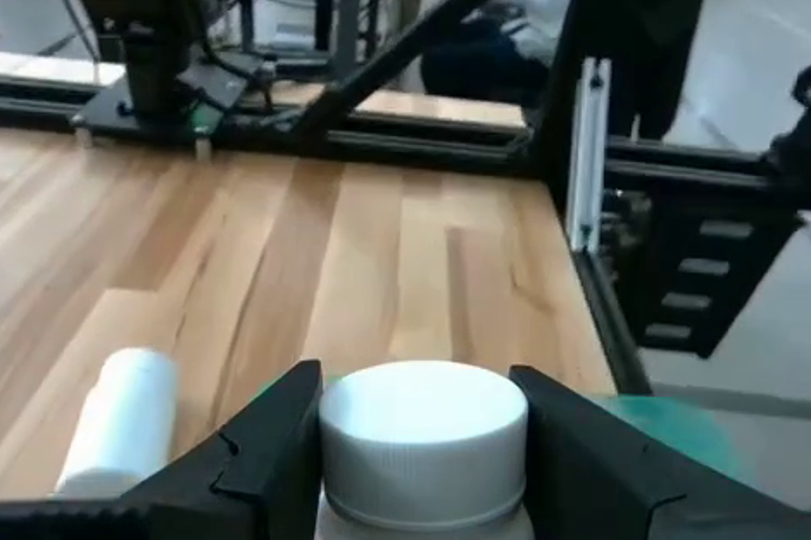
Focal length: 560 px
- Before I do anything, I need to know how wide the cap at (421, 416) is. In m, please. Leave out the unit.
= 0.031
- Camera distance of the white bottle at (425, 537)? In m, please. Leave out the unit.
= 0.082
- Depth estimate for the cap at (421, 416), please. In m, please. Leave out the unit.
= 0.087
